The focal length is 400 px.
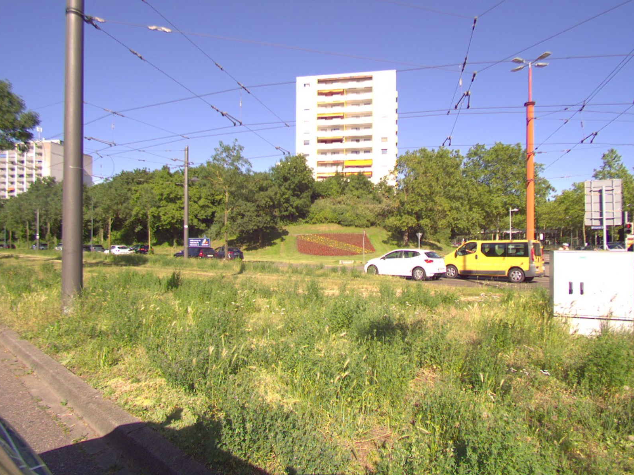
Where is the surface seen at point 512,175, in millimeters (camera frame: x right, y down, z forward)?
(34961, -10774, 70361)

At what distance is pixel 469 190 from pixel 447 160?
8349mm

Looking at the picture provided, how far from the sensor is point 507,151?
69.2 meters

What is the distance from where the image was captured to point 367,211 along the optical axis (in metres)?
54.8

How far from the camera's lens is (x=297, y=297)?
9.76m

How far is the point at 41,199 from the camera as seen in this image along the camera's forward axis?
51.0m

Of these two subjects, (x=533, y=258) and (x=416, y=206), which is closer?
(x=533, y=258)

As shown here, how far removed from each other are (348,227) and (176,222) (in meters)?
22.6

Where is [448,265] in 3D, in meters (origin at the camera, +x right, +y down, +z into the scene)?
(5.66, 1.15, 17.05)

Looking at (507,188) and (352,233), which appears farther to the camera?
(507,188)

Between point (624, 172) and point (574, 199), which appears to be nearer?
point (624, 172)

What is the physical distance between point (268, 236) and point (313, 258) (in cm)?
1220

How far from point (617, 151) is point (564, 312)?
61.4 metres

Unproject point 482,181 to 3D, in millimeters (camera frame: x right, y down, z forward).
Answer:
(32613, -10768, 78064)

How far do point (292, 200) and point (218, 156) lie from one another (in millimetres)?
28050

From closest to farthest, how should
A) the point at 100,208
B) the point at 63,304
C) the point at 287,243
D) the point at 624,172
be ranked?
the point at 63,304, the point at 100,208, the point at 287,243, the point at 624,172

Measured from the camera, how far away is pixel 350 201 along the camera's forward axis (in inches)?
2227

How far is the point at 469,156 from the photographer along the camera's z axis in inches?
2920

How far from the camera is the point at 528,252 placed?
1772cm

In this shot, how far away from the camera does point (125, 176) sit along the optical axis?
59.9 meters

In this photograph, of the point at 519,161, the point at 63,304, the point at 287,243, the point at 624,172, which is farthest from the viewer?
the point at 519,161

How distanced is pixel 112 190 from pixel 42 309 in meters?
34.6

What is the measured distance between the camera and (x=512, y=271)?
18.1 metres
